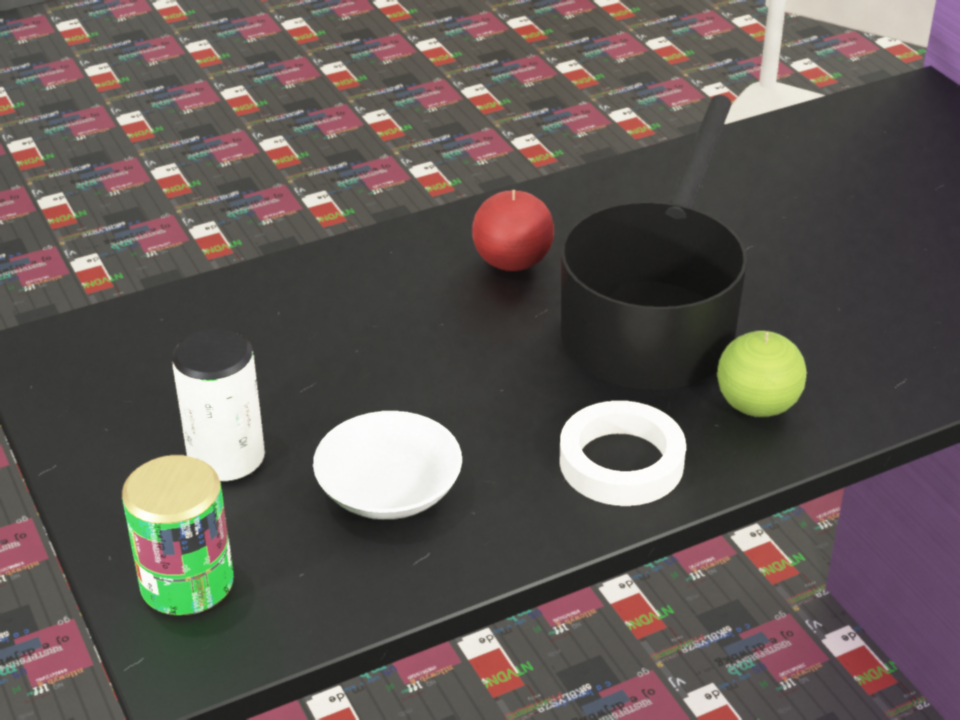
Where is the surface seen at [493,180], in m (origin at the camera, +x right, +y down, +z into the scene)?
(0.028, -0.377, 3.461)

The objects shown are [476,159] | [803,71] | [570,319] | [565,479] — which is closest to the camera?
[565,479]

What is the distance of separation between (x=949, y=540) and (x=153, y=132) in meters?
2.077

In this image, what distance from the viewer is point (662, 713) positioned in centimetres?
237.4

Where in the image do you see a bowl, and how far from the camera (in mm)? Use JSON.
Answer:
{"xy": [387, 464], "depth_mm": 1426}

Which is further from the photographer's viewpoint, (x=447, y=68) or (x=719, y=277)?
(x=447, y=68)

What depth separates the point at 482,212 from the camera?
1.620 m

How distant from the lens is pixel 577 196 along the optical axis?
1755 mm

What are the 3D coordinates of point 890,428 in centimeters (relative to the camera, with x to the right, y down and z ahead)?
(36.5, 6.1, 146.6)

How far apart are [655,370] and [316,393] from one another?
310mm

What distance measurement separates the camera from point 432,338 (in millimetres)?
1568

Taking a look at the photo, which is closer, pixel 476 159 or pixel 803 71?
pixel 476 159

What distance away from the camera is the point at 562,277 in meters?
1.516

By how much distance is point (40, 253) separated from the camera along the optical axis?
326.3 cm

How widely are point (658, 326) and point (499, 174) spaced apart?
2.056m

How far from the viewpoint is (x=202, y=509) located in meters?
1.237

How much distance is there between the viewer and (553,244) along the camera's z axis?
1.687 m

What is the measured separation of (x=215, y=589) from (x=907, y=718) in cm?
139.3
